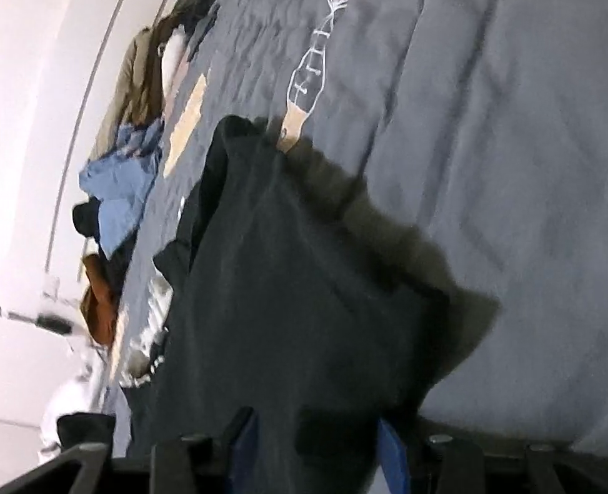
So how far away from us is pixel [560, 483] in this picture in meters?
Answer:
0.070
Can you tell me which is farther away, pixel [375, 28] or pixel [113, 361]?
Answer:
pixel [113, 361]
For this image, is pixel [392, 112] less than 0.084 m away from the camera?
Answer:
no
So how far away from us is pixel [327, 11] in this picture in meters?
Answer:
0.293
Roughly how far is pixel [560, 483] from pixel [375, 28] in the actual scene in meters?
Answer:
0.215
